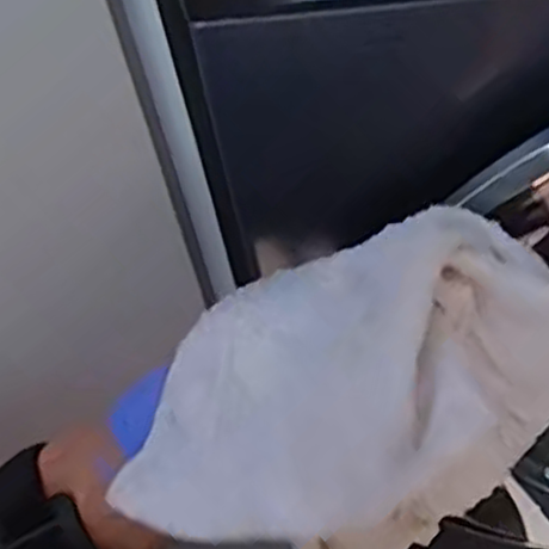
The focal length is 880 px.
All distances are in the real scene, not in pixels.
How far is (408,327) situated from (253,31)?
151mm

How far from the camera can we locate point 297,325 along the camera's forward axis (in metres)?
0.30

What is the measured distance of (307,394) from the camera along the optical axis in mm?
271

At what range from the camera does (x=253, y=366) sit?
0.941 ft

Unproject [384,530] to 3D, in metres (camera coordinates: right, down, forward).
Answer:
(0.043, 0.099, 0.335)

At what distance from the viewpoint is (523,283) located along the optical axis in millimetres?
303

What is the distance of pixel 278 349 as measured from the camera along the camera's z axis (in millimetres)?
289

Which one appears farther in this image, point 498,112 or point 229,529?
point 498,112

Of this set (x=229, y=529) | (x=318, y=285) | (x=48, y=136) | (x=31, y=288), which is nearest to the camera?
(x=229, y=529)

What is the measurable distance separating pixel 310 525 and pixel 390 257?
0.10 meters

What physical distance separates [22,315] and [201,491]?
0.74 m

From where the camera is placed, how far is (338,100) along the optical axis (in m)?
0.40

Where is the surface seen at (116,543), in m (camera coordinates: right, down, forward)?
(-0.058, 0.100, 0.331)

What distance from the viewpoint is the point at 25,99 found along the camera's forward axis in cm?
78.6

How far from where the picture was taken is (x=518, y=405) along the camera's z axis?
0.33 m

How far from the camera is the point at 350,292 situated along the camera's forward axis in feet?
0.99

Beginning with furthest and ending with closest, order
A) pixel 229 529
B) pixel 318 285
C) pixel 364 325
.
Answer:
pixel 318 285 > pixel 364 325 > pixel 229 529

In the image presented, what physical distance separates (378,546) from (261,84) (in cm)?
20.2

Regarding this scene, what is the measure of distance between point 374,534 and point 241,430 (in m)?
0.10

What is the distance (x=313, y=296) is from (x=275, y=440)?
6.4cm

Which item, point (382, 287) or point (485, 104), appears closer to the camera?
point (382, 287)

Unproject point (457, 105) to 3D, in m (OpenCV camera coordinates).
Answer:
(0.085, -0.078, 0.399)
